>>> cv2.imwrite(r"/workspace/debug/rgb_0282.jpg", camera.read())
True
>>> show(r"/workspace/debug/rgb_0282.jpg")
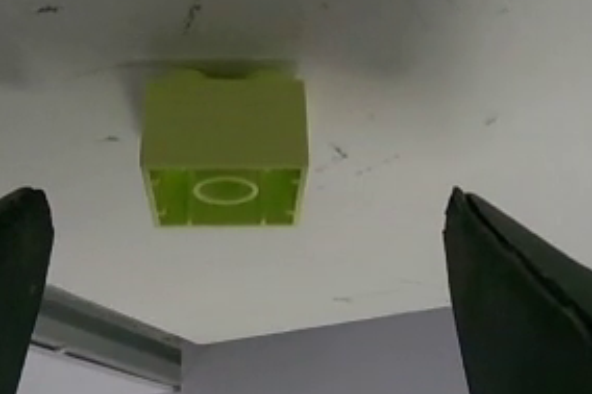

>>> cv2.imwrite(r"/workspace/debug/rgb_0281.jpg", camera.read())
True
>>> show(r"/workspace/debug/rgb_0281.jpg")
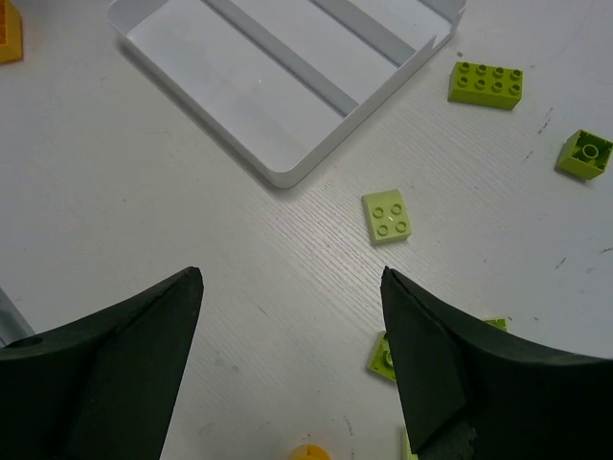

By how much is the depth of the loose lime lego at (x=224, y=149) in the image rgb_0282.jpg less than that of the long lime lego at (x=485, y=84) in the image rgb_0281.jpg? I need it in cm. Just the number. 19.4
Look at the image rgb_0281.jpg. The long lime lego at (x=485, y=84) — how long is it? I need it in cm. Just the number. 6.7
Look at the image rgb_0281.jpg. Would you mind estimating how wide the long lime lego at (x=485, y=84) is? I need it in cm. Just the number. 3.8
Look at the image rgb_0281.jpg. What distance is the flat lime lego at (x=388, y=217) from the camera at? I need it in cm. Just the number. 32.2
